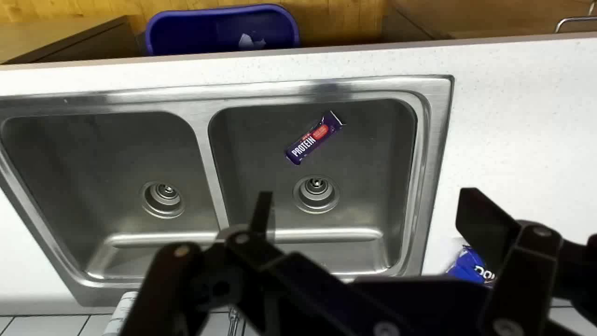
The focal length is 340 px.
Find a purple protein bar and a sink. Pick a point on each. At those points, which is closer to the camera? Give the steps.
Purple protein bar: at (313, 139), depth ≈ 71.9 cm
Sink: at (432, 139), depth ≈ 57.5 cm
Depths: 57.5 < 71.9
Answer: sink
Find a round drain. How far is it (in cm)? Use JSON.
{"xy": [316, 193], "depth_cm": 82.6}
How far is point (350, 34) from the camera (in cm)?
123.8
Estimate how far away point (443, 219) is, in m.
0.68
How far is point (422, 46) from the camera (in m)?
0.50
